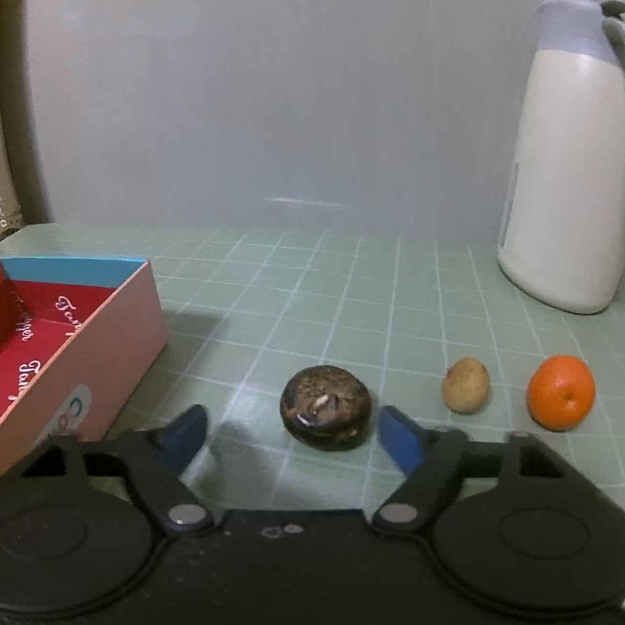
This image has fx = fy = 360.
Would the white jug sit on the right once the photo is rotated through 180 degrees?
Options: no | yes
no
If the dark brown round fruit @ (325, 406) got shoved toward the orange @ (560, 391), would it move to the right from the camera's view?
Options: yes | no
yes
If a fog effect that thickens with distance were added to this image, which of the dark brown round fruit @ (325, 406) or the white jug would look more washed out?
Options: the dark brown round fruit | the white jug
the white jug
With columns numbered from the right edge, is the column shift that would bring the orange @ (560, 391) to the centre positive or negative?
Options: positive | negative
positive
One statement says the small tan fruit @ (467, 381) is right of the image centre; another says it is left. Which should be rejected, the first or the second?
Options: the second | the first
the second
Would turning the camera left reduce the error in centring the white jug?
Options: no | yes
no
